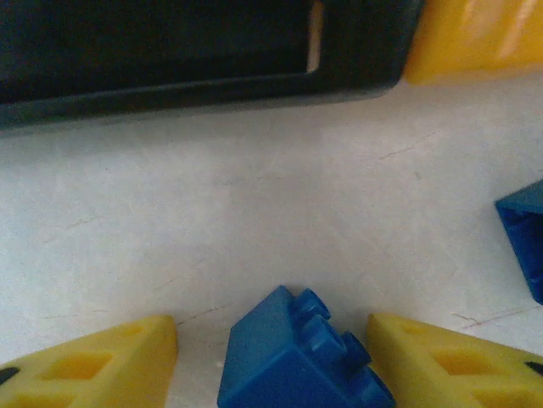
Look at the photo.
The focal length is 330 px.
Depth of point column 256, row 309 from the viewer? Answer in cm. 9.0
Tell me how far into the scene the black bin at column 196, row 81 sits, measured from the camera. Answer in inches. 2.1
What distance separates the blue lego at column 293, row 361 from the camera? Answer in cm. 6.1
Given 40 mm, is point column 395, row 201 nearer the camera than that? Nope
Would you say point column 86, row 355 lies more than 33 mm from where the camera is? Yep
